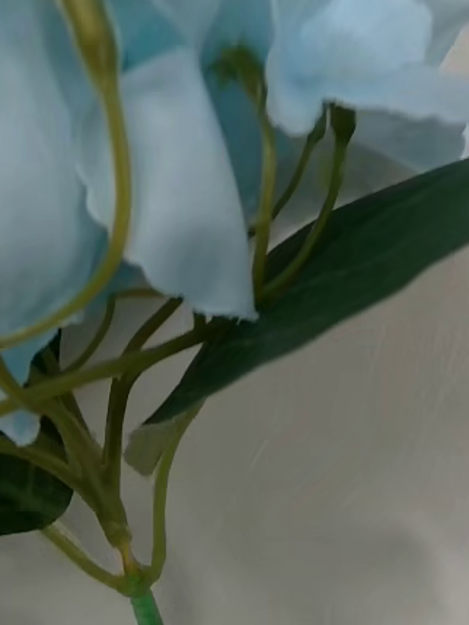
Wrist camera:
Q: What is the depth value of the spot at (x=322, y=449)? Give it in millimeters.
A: 116 mm.
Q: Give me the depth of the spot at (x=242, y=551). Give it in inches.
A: 4.6 in.
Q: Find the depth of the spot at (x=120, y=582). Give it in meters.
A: 0.115 m.
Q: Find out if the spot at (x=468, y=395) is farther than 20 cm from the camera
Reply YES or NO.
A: NO.
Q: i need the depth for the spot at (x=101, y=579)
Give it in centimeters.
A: 11.6 cm.
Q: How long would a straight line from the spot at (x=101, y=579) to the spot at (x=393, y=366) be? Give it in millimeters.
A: 74 mm.
